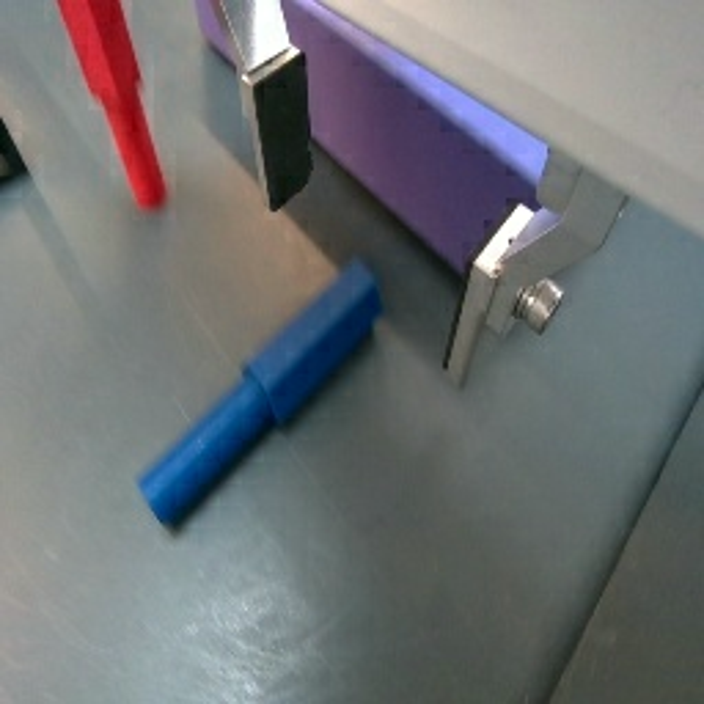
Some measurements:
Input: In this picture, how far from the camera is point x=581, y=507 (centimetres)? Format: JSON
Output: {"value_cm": 15.5}
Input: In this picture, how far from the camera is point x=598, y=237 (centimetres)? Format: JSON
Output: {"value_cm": 8.8}
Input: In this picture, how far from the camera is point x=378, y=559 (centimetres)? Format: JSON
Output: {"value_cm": 14.4}
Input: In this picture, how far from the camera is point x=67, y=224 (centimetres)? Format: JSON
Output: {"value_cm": 20.1}
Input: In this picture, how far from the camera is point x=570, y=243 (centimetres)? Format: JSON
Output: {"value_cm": 9.2}
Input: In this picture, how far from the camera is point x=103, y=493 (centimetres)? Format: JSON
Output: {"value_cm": 14.9}
